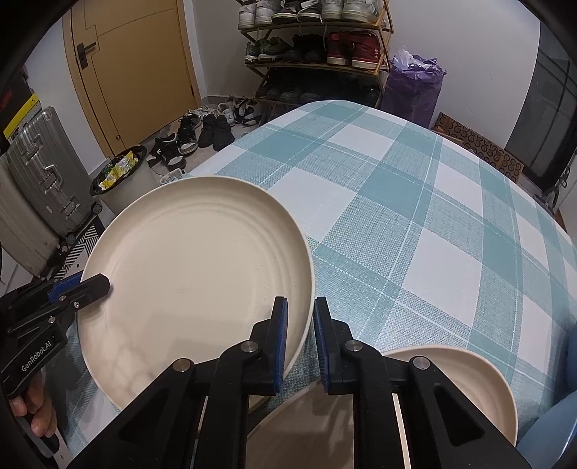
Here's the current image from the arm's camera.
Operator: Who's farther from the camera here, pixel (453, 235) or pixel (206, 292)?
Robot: pixel (453, 235)
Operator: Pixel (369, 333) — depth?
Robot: about 139 mm
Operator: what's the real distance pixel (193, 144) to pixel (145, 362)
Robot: about 1229 mm
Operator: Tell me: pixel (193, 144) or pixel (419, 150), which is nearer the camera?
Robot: pixel (419, 150)
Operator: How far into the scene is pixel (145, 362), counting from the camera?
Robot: about 116 mm
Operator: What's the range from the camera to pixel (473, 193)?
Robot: about 223 mm
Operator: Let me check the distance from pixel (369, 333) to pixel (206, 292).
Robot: about 119 mm
